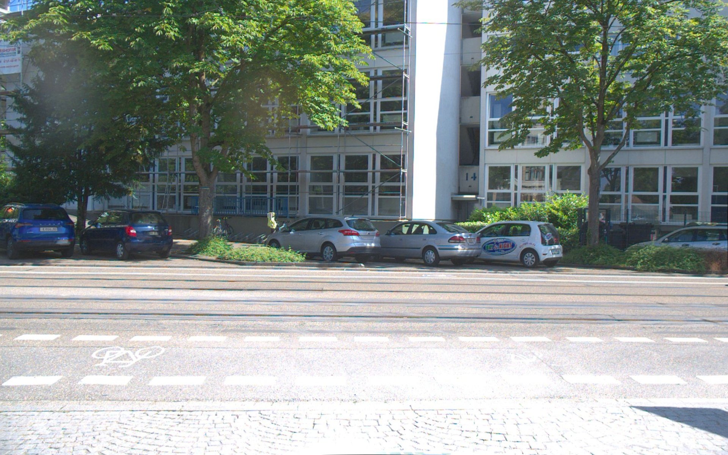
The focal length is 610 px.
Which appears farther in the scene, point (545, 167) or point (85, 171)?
point (545, 167)

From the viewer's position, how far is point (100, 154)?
918 inches

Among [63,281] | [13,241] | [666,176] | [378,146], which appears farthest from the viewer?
[666,176]

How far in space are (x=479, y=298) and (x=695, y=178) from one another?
24.4m

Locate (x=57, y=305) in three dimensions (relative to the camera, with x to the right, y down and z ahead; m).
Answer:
(-5.08, 1.26, 9.96)

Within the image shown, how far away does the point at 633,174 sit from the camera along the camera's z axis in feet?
106

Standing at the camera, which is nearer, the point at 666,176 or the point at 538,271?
the point at 538,271

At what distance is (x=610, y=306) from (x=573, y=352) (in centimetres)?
424

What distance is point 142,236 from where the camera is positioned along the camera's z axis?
61.3 feet

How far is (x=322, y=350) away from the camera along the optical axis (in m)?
7.31

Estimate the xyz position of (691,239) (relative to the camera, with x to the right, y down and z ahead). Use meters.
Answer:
(11.09, 0.50, 21.14)

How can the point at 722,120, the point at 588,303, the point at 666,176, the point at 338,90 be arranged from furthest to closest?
the point at 722,120 > the point at 666,176 > the point at 338,90 > the point at 588,303

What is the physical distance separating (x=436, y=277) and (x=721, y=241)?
11.1 metres

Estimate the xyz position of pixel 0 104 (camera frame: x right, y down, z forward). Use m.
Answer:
(-21.65, -6.64, 35.83)

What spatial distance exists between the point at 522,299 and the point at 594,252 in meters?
10.7

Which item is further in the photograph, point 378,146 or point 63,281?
point 378,146

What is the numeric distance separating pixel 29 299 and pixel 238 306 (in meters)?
3.67

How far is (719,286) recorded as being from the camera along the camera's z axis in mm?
14901

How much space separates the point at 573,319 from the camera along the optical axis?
962 cm

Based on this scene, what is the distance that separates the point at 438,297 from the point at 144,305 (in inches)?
207

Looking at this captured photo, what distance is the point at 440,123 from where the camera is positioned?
31.3 m

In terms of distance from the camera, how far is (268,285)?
13266mm

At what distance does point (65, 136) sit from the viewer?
74.8 ft
